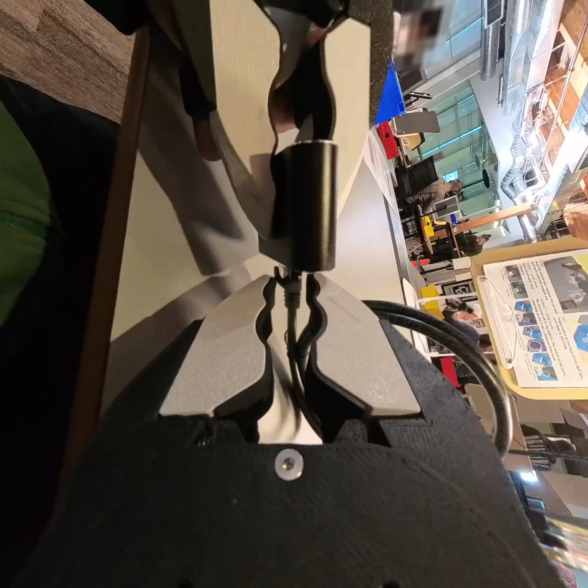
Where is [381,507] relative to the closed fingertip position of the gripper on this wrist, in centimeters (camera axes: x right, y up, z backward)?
(1.7, -4.7, 10.0)

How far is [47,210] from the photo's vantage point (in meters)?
0.15

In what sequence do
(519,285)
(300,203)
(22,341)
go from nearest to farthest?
(300,203) < (22,341) < (519,285)

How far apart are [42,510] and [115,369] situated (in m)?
0.09

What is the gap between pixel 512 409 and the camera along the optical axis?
1.53m

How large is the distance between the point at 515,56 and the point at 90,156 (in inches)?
293.41

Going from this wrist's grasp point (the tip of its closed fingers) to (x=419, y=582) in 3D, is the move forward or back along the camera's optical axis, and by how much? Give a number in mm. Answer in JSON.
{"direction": "back", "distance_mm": 108}

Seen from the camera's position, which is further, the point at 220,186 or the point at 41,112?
the point at 41,112

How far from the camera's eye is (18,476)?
0.424 ft

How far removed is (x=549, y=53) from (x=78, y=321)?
23.438 ft

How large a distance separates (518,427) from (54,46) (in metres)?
2.88

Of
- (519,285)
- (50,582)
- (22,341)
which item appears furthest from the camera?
(519,285)

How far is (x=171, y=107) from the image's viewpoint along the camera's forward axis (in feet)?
0.49

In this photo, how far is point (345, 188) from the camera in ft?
0.40

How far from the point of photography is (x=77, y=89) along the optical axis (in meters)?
0.89

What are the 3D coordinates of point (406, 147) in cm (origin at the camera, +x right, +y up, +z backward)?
(210.6, 275.5, -462.8)

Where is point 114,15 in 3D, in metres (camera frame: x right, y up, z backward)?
(-0.104, 0.162, -0.143)

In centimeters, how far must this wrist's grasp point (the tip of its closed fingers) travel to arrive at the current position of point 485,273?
65.4

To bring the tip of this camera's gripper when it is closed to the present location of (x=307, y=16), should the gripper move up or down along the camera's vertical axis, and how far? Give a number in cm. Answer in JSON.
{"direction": "up", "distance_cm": 11.9}

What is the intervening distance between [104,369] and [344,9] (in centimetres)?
18.0

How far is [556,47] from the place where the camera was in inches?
158.44

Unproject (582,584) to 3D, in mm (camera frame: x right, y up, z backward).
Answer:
(4618, -4642, -3942)

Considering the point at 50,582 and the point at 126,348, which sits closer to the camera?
the point at 50,582

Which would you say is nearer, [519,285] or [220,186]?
[220,186]

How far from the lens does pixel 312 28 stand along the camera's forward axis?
0.12 meters

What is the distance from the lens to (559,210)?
4760 mm

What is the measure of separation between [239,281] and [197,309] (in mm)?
37
